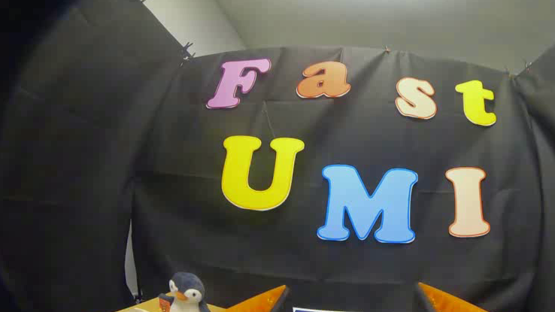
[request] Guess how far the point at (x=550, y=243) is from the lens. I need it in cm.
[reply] 42.3
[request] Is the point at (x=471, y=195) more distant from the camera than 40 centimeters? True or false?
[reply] True.
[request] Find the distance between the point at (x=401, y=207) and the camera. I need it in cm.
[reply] 79.4
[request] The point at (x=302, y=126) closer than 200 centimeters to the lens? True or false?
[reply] True.
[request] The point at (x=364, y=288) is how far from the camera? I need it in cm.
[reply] 73.1
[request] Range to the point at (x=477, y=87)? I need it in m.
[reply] 0.874
